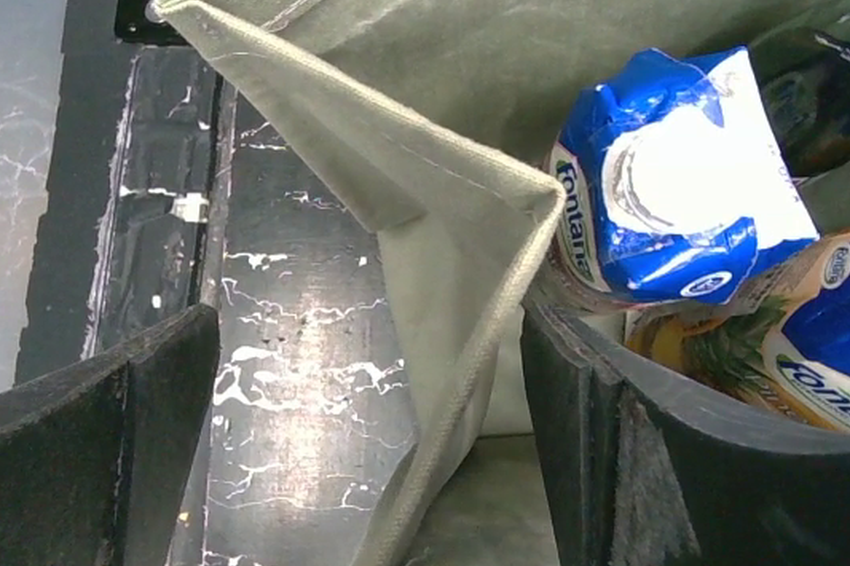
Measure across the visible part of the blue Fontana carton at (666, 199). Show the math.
Physical size ≈ 7.9 cm
Endpoints: (618, 75), (706, 302)
Apparent size = √((706 − 618)² + (302 − 75)²) = 243 px
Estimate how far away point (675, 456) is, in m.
0.069
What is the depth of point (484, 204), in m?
0.162
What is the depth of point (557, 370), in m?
0.117
